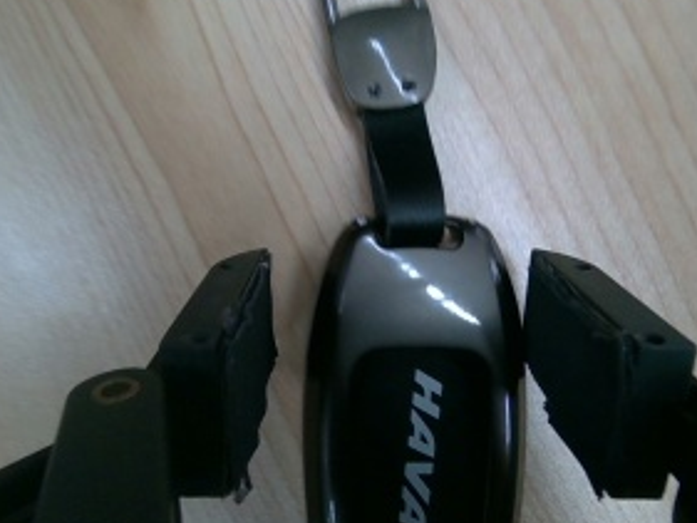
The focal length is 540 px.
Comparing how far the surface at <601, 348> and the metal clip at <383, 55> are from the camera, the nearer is the surface at <601, 348>.
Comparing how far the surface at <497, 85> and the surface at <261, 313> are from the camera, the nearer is the surface at <261, 313>.
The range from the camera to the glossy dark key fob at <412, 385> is 10.1 centimetres.
